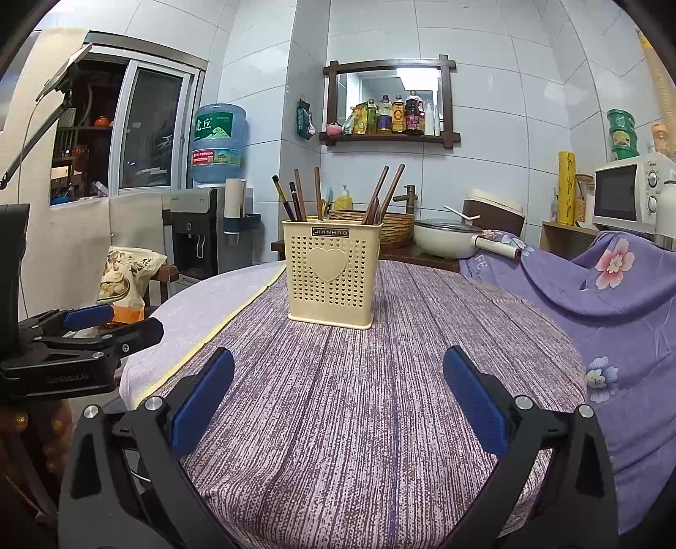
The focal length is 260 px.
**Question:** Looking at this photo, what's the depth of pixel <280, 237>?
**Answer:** Looks like 1191 millimeters.

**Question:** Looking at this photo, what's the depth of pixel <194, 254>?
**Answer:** Looks like 1069 millimeters.

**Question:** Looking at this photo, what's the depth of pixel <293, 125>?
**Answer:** Looks like 1117 millimeters.

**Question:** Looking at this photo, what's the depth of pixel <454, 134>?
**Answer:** Looks like 1077 millimeters.

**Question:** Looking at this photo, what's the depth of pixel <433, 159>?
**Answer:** Looks like 1192 millimeters.

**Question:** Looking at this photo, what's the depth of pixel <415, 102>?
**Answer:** Looks like 1053 millimeters.

